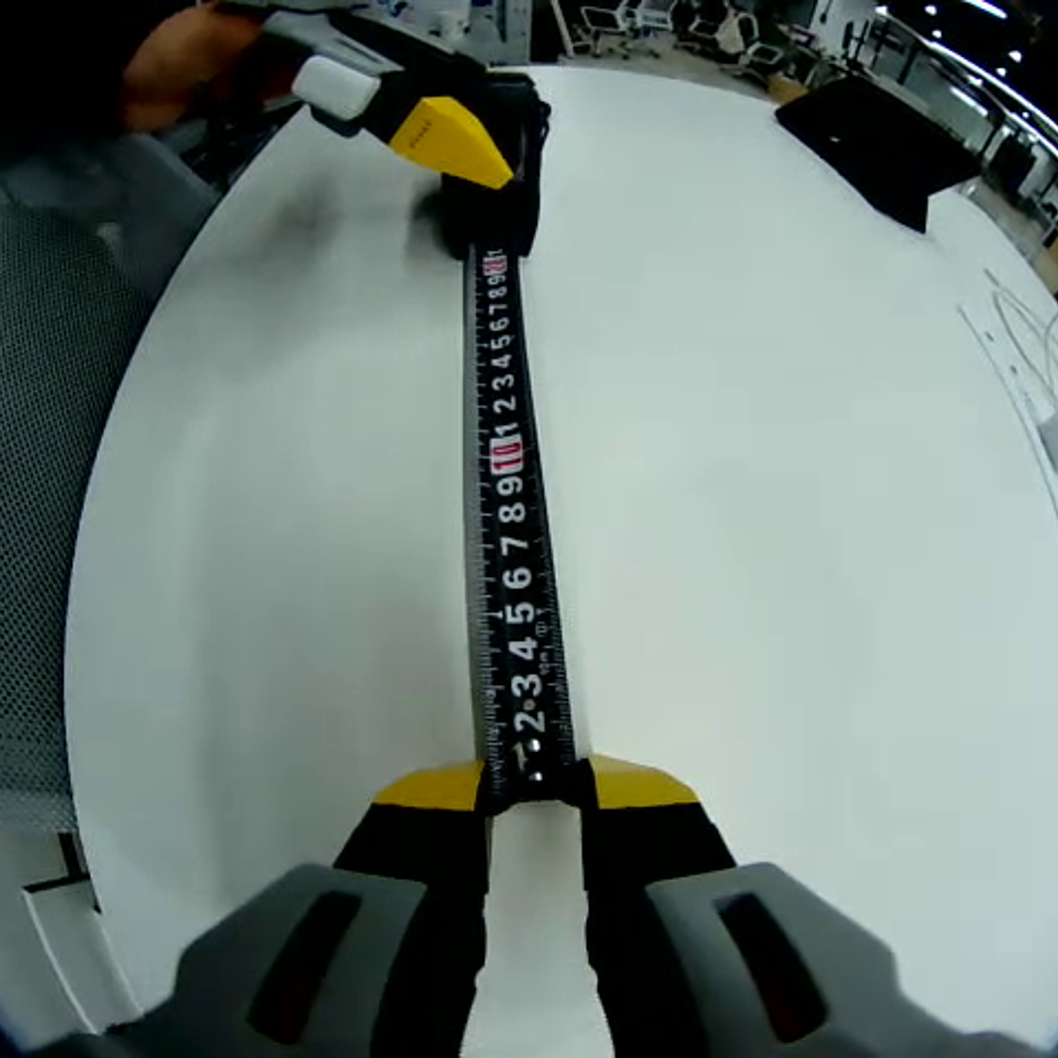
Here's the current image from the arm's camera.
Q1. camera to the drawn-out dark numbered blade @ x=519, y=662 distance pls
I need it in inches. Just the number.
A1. 5

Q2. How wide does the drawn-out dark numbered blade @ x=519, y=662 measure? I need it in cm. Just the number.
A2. 2

